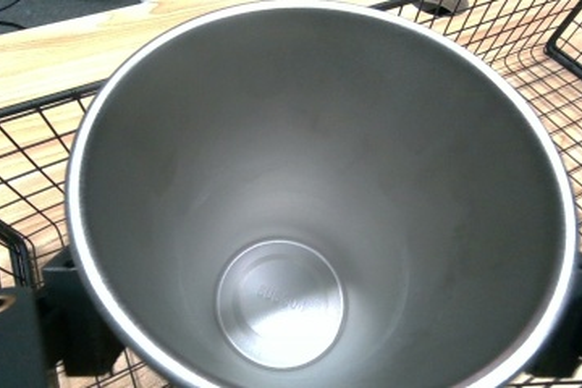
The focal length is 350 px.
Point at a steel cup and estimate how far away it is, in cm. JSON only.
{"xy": [314, 201], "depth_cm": 12.3}
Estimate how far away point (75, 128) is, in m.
0.207
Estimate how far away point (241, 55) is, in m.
0.084
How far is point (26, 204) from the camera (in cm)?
18.0
